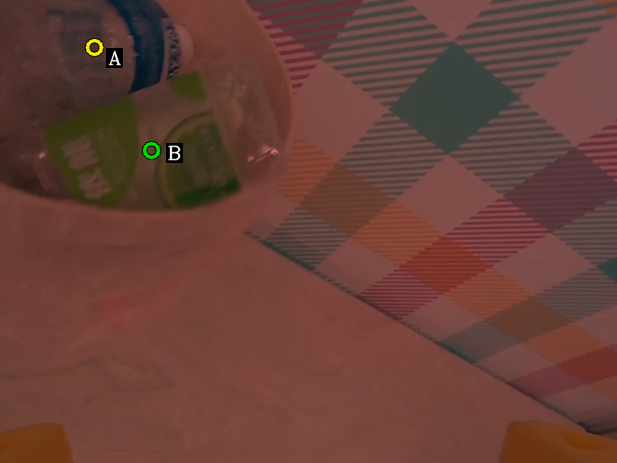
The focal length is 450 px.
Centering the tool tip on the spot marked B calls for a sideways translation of 5.6 centimetres to the left.
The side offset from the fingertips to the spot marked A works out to 9.3 centimetres to the left.
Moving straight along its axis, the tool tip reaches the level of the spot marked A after 18.2 centimetres.
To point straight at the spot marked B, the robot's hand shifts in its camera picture up.
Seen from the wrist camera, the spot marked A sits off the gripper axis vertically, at 7.7 centimetres up.
